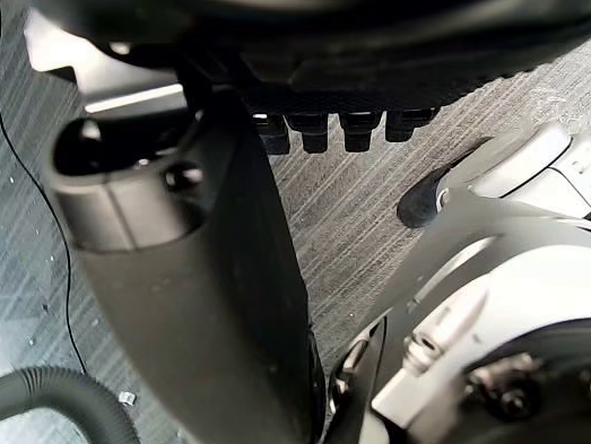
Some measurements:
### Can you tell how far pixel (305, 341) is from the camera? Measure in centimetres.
It's 8.3 centimetres away.

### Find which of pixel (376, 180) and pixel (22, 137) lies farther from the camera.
Looks like pixel (22, 137).

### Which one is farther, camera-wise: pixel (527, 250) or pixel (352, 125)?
That would be pixel (352, 125).

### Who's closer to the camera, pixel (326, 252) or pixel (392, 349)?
It's pixel (392, 349).

